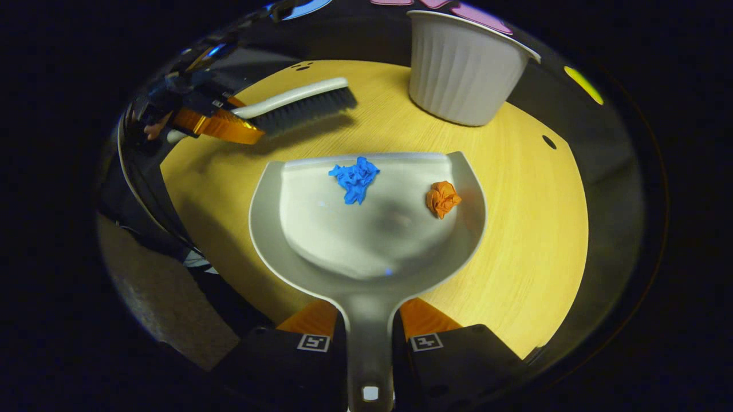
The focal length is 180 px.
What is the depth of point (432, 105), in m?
0.247
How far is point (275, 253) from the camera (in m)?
0.134
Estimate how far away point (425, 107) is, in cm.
26.3
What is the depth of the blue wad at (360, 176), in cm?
18.0
